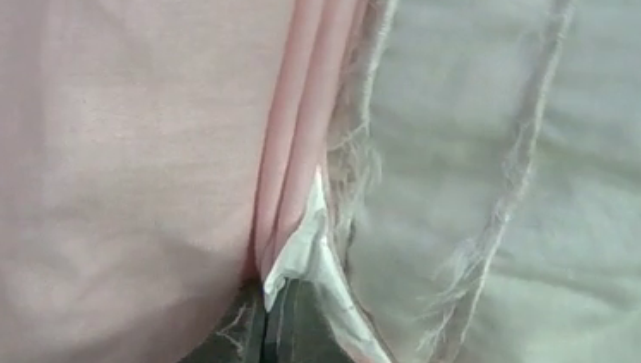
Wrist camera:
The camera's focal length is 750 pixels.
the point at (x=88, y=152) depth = 11.0 cm
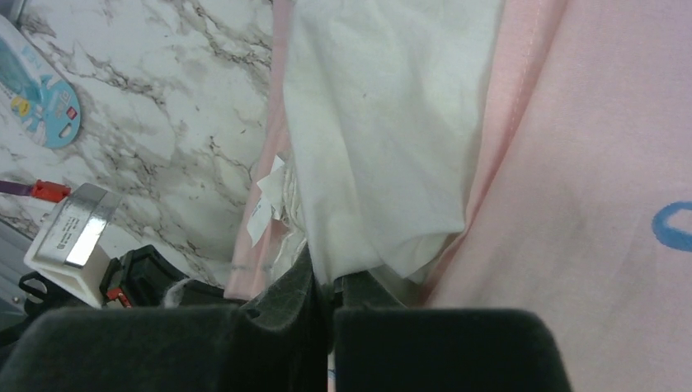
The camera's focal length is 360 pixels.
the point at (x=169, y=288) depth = 24.5 cm
